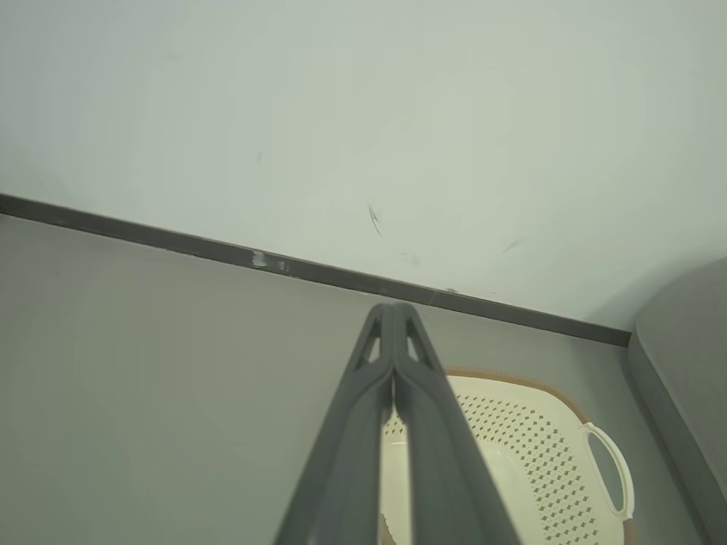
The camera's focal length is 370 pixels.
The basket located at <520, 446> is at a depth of 51.9 centimeters.
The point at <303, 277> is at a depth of 72.5 centimeters.
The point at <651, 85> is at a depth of 43.5 centimeters.
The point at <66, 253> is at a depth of 65.6 centimeters.
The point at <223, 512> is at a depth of 43.2 centimeters.
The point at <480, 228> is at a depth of 62.8 centimeters.
